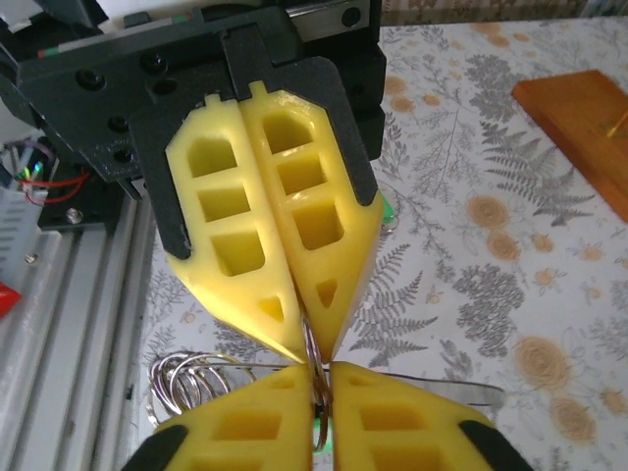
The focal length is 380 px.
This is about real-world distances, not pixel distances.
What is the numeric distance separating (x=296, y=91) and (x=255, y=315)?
0.055 meters

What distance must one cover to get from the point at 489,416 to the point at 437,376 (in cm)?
4.3

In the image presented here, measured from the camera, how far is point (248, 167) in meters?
0.087

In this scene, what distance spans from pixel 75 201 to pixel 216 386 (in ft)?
0.751

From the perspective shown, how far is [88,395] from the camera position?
0.915ft

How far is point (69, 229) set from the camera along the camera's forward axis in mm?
351

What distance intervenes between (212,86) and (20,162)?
1.400 ft

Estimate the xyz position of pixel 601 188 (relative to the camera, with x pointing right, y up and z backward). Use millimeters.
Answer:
(292, 47, -387)

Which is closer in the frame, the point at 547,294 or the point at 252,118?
the point at 252,118

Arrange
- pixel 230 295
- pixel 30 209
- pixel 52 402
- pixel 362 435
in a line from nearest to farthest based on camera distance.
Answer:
pixel 362 435, pixel 230 295, pixel 52 402, pixel 30 209

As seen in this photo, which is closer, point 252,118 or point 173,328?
point 252,118

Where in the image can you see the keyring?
[322, 391]

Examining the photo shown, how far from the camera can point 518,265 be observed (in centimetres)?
34.3

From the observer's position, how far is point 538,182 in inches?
15.76

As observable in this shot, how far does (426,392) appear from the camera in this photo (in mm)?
73

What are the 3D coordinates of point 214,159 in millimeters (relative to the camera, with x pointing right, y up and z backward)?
(-25, 19, -94)

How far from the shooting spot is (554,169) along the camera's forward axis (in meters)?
0.412

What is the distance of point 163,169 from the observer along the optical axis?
8.8cm
